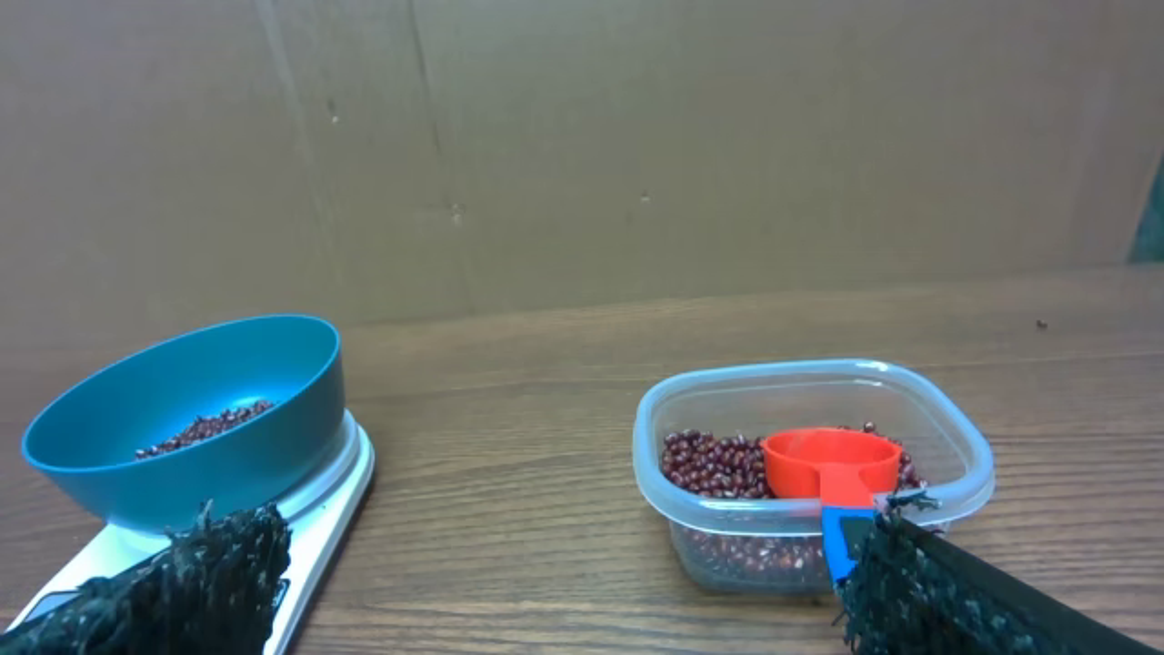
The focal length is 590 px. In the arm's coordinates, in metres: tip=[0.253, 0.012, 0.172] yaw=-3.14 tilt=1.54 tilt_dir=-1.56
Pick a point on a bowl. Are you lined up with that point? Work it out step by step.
Bowl: pixel (264, 357)
Where the gripper would land if lowered vertically: below the image
Offset right in the image: about -0.246 m
Offset up in the image: about 0.300 m
Image right, in the arm's axes = (cos(yaw), sin(yaw)) = (cos(-3.14), sin(-3.14)) = (-1.000, -0.002)
Image up, in the arm's axes = (-sin(yaw), cos(yaw)) = (0.002, -1.000)
Move = offset right * image right + offset up * image up = -0.246 * (-1.000, -0.002) + 0.300 * (0.002, -1.000) = (0.247, -0.300) m
Target = tip + move = (0.253, 0.012) + (0.247, -0.300) = (0.500, -0.288) m
Distance to move = sqrt(0.247^2 + (-0.300)^2) = 0.389 m
Lined up (within 0.02 m)? 0.389 >= 0.02, so no
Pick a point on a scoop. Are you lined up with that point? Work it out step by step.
Scoop: pixel (810, 464)
Where the gripper would land if lowered vertically: below the image
Offset right in the image: about 0.093 m
Offset up in the image: about 0.146 m
Image right, in the arm's axes = (cos(yaw), sin(yaw)) = (cos(-3.14), sin(-3.14)) = (-1.000, -0.002)
Image up, in the arm's axes = (-sin(yaw), cos(yaw)) = (0.002, -1.000)
Move = offset right * image right + offset up * image up = 0.093 * (-1.000, -0.002) + 0.146 * (0.002, -1.000) = (-0.093, -0.146) m
Target = tip + move = (0.253, 0.012) + (-0.093, -0.146) = (0.160, -0.134) m
Distance to move = sqrt((-0.093)^2 + (-0.146)^2) = 0.173 m
Lined up (within 0.02 m)? 0.173 >= 0.02, so no
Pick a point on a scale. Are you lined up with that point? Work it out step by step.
Scale: pixel (321, 503)
Where the gripper would land if lowered vertically: below the image
Offset right in the image: about -0.177 m
Offset up in the image: about 0.198 m
Image right, in the arm's axes = (cos(yaw), sin(yaw)) = (cos(-3.14), sin(-3.14)) = (-1.000, -0.002)
Image up, in the arm's axes = (-sin(yaw), cos(yaw)) = (0.002, -1.000)
Move = offset right * image right + offset up * image up = -0.177 * (-1.000, -0.002) + 0.198 * (0.002, -1.000) = (0.177, -0.198) m
Target = tip + move = (0.253, 0.012) + (0.177, -0.198) = (0.430, -0.186) m
Distance to move = sqrt(0.177^2 + (-0.198)^2) = 0.266 m
Lined up (within 0.02 m)? 0.266 >= 0.02, so no
